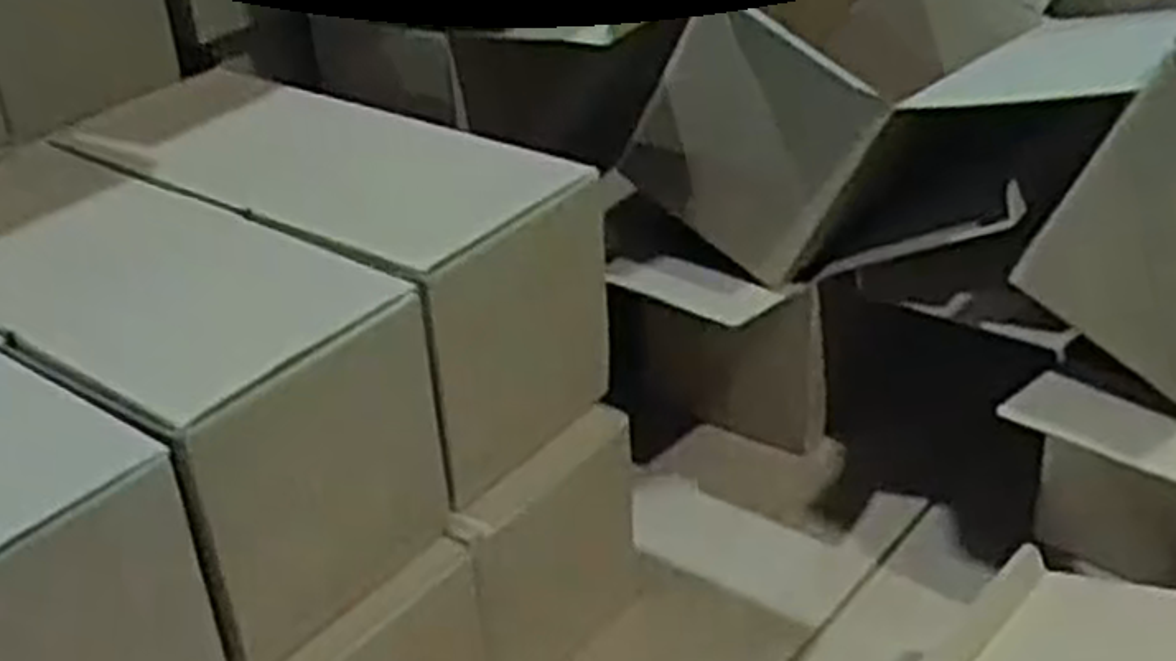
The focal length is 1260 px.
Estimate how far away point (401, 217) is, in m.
0.439
